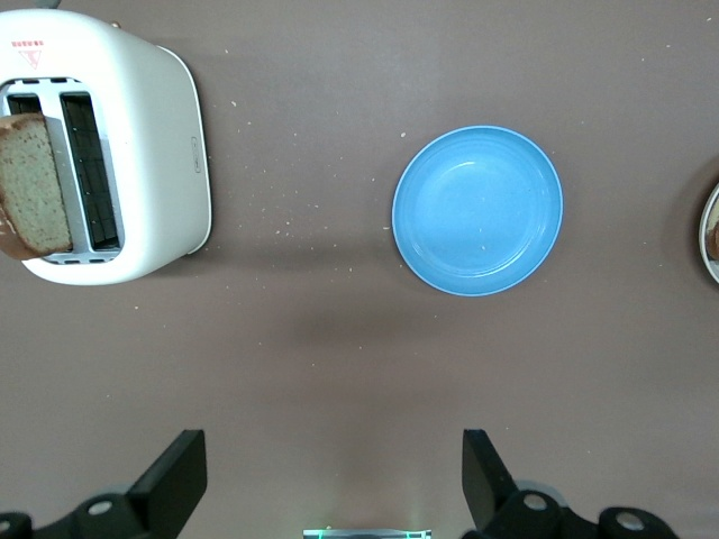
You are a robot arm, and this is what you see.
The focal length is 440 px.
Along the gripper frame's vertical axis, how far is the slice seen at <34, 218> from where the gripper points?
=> 9.0 cm up
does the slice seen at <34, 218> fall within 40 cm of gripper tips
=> yes
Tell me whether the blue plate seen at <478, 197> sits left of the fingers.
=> no
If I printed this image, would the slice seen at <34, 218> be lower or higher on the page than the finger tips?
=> higher
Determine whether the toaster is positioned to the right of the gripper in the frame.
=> no
